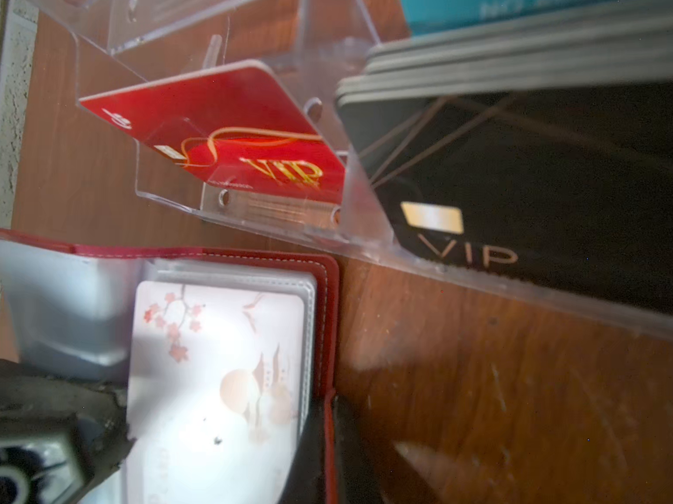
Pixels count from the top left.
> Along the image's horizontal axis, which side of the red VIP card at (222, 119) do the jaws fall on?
right
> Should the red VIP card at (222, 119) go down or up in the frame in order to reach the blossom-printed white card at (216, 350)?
down
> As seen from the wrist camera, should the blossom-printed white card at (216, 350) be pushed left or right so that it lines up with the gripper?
right
